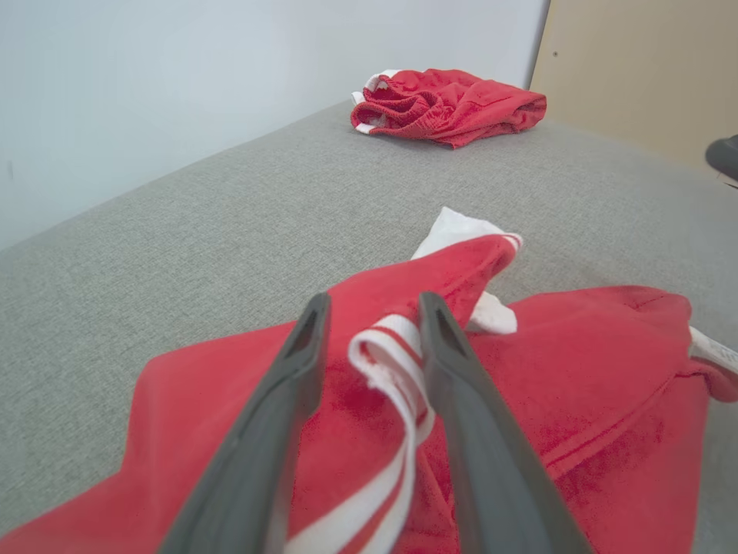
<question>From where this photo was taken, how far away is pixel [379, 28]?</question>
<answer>26.2 in, roughly.</answer>
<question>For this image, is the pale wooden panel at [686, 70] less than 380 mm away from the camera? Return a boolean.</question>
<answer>false</answer>
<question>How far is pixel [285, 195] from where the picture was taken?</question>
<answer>11.7 in or so.</answer>
